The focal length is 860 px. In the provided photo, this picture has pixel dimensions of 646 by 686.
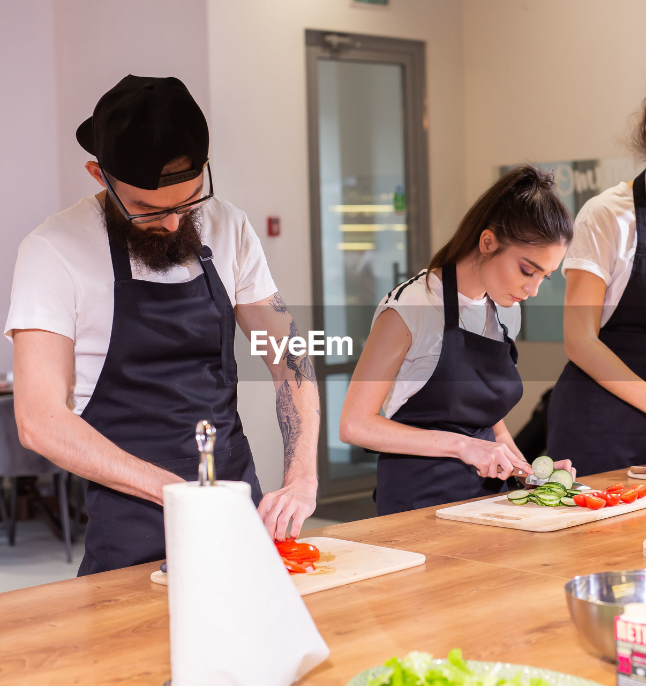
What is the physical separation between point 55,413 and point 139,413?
0.20 meters

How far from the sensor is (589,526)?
168cm

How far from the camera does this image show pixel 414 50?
560cm

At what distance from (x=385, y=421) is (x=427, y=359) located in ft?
0.62

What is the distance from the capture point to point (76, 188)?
6.11 metres

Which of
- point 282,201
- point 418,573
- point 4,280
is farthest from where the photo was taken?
point 4,280

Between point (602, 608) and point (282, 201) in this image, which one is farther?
point (282, 201)

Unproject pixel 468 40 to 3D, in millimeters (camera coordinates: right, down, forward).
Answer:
(966, -2004, 5738)

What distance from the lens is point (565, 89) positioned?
5109mm

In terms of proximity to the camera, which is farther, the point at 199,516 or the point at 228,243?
the point at 228,243

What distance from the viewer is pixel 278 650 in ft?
2.95

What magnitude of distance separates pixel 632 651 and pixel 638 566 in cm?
57

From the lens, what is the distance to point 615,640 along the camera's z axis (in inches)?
37.1

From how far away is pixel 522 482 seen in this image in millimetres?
2047

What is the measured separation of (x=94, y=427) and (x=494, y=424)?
43.0 inches

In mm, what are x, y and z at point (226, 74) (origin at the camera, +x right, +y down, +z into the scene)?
(-522, -1455, 4691)

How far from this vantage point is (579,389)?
2.56 metres

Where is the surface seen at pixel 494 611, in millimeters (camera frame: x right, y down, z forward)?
(235, 367, 1185)

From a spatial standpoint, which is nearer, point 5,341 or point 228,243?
point 228,243

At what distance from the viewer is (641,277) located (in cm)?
249

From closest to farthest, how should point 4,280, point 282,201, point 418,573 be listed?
point 418,573, point 282,201, point 4,280

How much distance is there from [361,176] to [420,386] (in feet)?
11.7

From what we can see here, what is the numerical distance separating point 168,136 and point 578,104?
13.2ft
